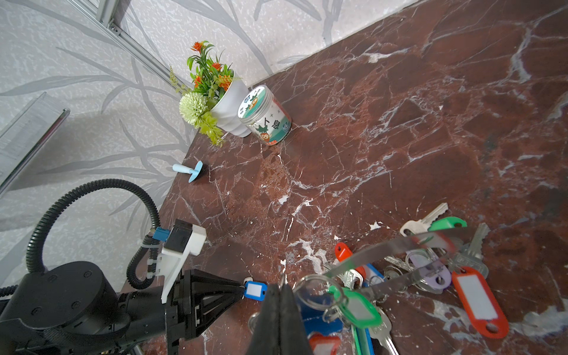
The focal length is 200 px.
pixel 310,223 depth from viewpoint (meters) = 0.302
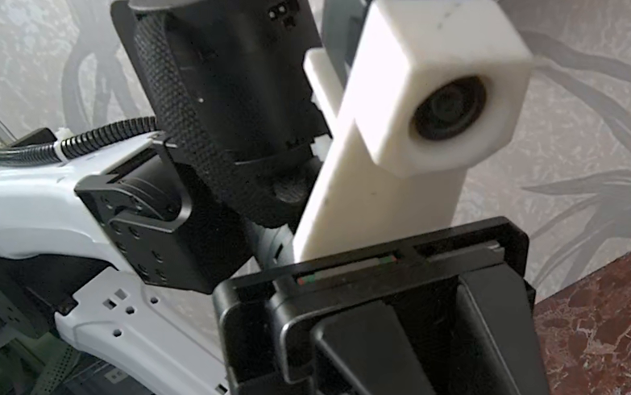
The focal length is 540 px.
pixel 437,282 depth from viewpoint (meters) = 0.156
